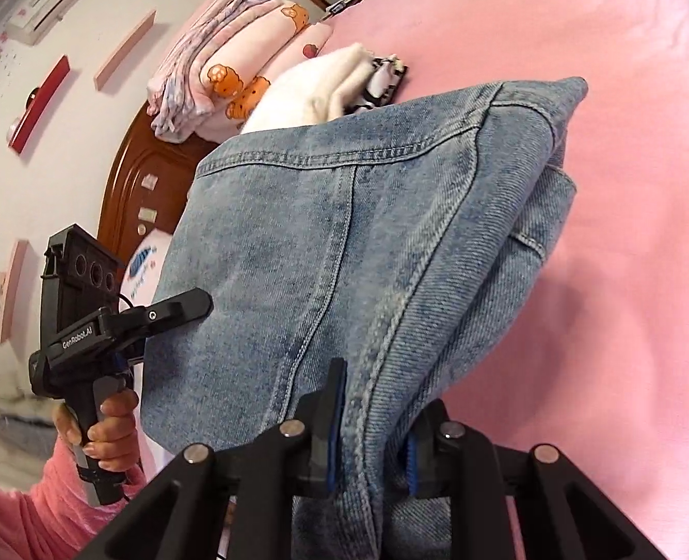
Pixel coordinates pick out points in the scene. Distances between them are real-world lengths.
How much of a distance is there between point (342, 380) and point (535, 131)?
11.1 cm

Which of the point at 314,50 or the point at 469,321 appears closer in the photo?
the point at 469,321

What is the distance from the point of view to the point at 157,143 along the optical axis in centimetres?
106.8

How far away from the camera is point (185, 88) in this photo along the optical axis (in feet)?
2.81

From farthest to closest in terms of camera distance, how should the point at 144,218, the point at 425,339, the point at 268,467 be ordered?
the point at 144,218, the point at 425,339, the point at 268,467

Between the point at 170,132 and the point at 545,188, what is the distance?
1.36 meters

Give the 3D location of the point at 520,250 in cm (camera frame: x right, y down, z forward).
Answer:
(6.0, -1.1, 9.6)

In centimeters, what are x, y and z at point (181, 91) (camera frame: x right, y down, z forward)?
(-58.1, -65.2, 84.8)

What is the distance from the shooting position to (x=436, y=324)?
0.292 ft

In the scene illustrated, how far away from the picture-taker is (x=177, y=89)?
2.731ft

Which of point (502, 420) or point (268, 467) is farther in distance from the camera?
point (502, 420)

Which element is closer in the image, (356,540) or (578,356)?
(356,540)

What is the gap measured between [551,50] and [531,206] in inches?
16.15

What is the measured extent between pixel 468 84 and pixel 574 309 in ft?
1.15

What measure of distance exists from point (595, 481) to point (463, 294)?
22.4 cm

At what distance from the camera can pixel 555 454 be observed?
6.0cm

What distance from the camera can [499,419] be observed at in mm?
223

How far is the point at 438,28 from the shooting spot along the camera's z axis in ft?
1.54

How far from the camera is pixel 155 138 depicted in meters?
1.05

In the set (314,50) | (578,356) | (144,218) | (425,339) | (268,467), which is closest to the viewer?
(268,467)

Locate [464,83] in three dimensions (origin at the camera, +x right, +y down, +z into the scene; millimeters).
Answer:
(171, -292, 377)

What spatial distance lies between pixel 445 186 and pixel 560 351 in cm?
19.5

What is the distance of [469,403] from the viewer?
24.7 centimetres
